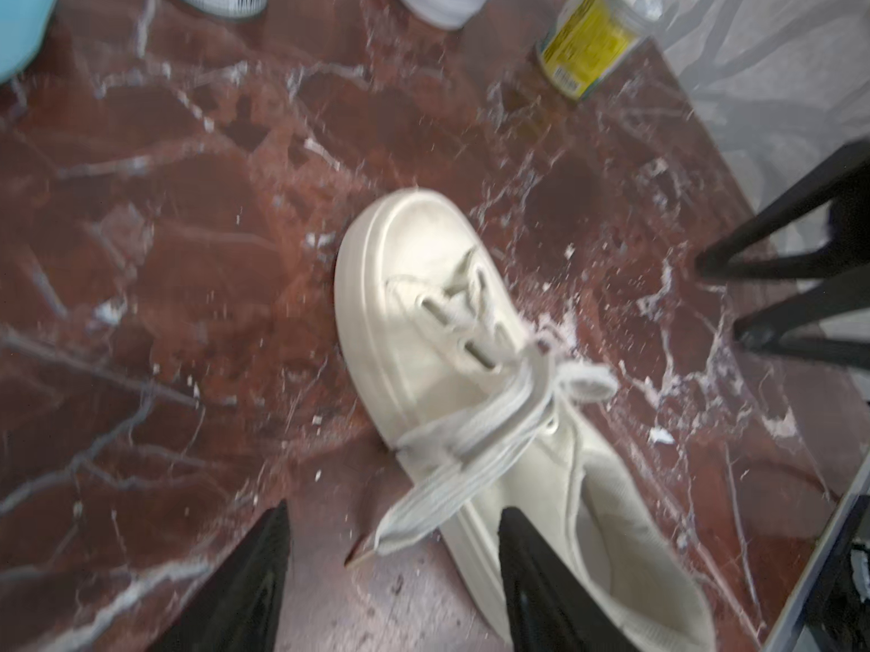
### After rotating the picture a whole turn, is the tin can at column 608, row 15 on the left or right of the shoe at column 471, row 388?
Right

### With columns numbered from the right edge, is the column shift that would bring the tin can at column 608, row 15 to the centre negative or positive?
Positive

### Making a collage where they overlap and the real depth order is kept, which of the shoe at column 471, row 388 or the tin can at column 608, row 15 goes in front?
The shoe

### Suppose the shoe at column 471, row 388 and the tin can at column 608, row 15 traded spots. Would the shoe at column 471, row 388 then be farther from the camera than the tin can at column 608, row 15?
Yes

